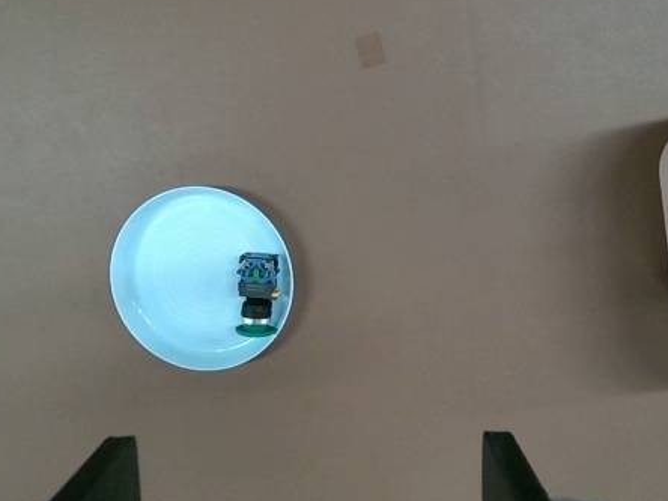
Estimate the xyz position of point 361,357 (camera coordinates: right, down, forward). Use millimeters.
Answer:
(28, 106, 586)

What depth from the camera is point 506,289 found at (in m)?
0.557

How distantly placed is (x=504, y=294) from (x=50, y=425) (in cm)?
49.9

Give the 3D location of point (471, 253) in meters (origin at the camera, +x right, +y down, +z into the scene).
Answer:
(0.132, 0.003, 0.556)

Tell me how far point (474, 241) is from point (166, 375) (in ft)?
1.127

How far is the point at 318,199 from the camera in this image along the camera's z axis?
0.566 meters

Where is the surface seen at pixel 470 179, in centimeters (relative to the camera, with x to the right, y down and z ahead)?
(12.9, -6.7, 54.4)

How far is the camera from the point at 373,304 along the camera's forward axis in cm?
57.6

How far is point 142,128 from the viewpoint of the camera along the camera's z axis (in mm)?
576

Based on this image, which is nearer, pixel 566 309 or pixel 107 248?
pixel 566 309

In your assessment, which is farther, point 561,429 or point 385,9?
point 561,429

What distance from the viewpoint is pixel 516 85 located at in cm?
52.5

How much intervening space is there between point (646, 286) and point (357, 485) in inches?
13.67

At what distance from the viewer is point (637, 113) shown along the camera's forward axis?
516 millimetres

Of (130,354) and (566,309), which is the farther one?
(130,354)

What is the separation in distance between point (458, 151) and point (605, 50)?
159mm

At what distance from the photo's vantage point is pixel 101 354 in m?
0.621

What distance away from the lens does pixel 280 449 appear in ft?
2.012

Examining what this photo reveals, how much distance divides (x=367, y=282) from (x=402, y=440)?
0.545 ft

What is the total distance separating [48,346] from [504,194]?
49.4 centimetres

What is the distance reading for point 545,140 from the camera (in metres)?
0.530

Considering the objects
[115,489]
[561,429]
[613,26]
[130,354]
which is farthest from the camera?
[130,354]

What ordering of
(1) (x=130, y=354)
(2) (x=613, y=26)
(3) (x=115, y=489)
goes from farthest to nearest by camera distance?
(1) (x=130, y=354)
(2) (x=613, y=26)
(3) (x=115, y=489)
